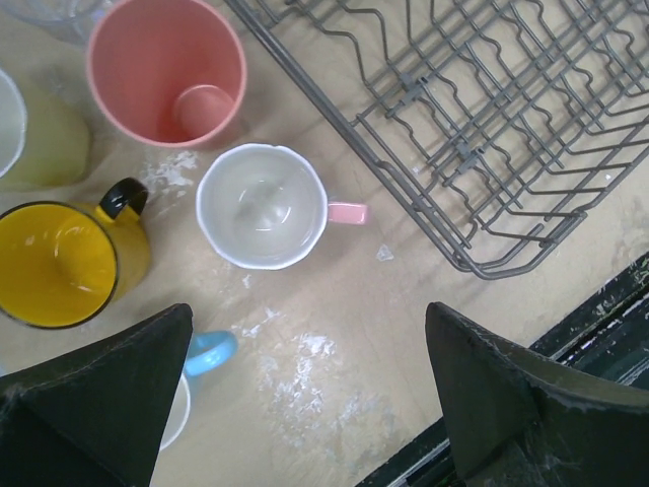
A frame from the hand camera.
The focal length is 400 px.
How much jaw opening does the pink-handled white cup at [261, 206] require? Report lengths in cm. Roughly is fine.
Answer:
About 8 cm.
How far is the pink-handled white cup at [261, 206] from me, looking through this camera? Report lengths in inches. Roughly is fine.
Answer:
14 in from the camera.
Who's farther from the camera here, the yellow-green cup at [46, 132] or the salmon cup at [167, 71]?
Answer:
My answer is the salmon cup.
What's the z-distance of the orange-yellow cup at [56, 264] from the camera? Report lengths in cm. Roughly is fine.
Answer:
About 33 cm.
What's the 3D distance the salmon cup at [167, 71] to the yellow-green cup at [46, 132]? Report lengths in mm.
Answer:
Approximately 97 mm.
